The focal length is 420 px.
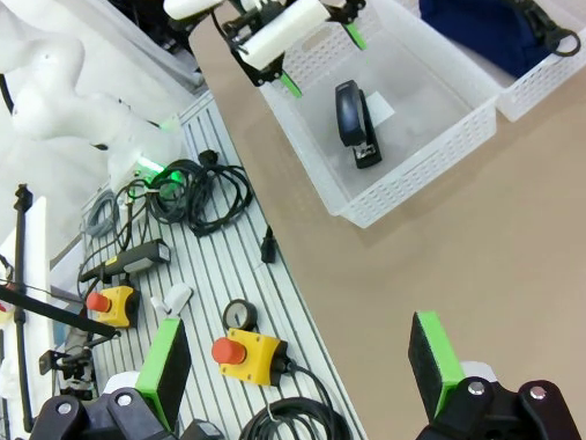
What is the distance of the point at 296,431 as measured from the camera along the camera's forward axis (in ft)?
1.804

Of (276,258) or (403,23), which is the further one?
(276,258)

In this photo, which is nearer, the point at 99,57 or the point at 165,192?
the point at 165,192

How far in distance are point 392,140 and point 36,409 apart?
893mm

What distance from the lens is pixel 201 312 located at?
2.450ft

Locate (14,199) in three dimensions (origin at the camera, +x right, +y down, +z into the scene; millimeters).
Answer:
(-1390, -90, 1778)

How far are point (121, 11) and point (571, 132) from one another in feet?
8.199

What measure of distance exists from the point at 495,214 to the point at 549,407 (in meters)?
0.361

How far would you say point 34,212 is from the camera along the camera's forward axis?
3.642ft

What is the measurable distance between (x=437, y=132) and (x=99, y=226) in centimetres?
87.6

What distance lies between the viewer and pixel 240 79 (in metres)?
0.723

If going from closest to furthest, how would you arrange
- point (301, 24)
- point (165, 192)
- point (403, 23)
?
point (301, 24), point (403, 23), point (165, 192)

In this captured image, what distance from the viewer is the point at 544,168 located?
39.1 centimetres

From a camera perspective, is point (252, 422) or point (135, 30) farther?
point (135, 30)

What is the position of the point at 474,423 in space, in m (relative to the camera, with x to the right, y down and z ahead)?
(0.041, 0.046, 0.081)

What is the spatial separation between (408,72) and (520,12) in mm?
187

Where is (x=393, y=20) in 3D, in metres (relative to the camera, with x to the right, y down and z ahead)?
(0.138, -0.272, 0.520)

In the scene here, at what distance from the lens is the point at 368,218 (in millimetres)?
460

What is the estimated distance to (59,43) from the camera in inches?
26.31

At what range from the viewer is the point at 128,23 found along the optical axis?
2.100 m

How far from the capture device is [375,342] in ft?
1.398

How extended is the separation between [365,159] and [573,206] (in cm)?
24.9

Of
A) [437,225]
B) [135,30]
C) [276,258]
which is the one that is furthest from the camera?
[135,30]
